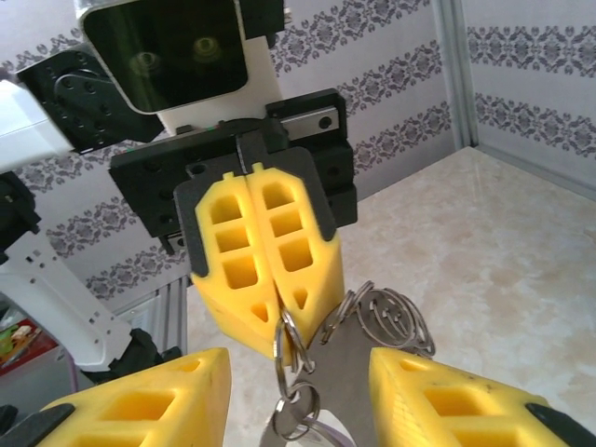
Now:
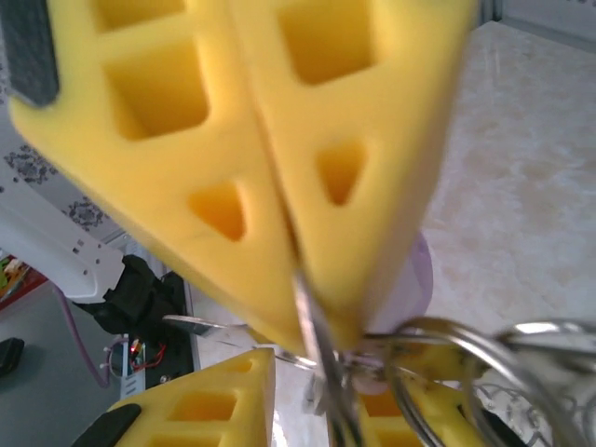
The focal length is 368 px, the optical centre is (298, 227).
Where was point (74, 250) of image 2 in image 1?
[91, 320]
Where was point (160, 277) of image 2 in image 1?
[161, 352]
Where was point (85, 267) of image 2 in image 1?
[97, 337]
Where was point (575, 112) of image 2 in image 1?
[534, 229]
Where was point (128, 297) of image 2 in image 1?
[130, 368]
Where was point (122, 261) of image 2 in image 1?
[130, 333]
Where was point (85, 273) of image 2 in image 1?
[96, 342]
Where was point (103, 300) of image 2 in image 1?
[108, 369]
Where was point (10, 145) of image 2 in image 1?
[49, 223]
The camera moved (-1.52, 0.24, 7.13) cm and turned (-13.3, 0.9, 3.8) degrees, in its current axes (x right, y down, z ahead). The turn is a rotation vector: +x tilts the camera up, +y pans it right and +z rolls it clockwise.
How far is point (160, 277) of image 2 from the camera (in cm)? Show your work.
Match in image 1: (161, 352)
Lens distortion: small
Corrected for the turn = (161, 352) rotated by (13.3, -0.9, -3.8) degrees = (167, 271)
Disparity in x = 167 - 160 = 7 px, too small to triangulate
Depth by eye: about 63.1 cm
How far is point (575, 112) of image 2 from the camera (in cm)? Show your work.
Match in image 1: (534, 229)
Lens distortion: small
Corrected for the turn = (534, 229) rotated by (13.3, -0.9, -3.8) degrees = (530, 127)
Disparity in x = 530 - 575 = -45 px
Pixels from centre = 530 - 298 = 232 px
Depth = (focal length * move right - pixels from centre * move ahead) / disparity = (368 * (-1.52) - 232 * 7.13) / (-45) = (-559.36 - 1654.16) / (-45) = -2213.52 / (-45) = 49.2 cm
